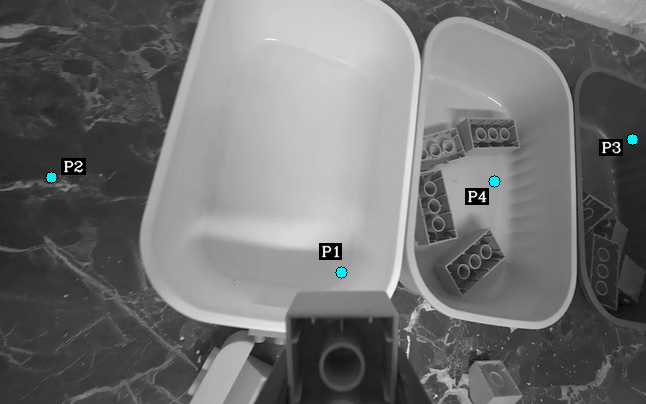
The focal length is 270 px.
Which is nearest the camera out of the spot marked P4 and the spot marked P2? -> the spot marked P2
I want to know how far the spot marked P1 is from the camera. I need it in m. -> ~0.237m
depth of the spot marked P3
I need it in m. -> ~0.309m
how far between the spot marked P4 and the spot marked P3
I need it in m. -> ~0.203m
